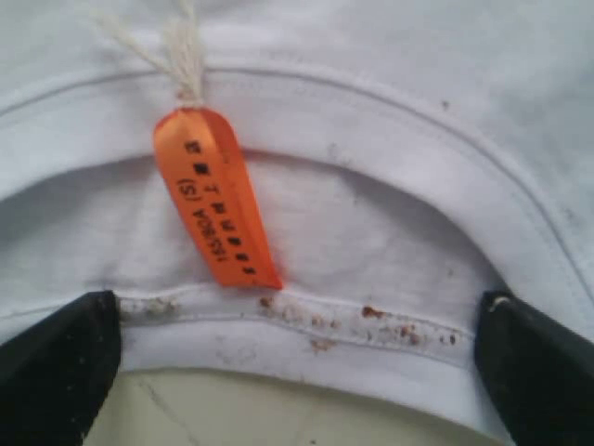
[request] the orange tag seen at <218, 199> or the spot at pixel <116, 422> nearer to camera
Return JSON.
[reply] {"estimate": "orange tag seen at <218, 199>"}
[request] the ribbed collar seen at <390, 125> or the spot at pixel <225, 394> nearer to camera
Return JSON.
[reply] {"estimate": "ribbed collar seen at <390, 125>"}
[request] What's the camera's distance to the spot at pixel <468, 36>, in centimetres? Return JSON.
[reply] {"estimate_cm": 10.1}
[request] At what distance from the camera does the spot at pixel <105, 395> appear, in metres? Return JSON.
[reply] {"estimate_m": 0.112}
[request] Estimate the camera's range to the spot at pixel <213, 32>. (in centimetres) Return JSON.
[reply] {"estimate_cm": 9.9}
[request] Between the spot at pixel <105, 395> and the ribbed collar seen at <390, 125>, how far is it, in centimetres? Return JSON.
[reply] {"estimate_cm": 9.4}
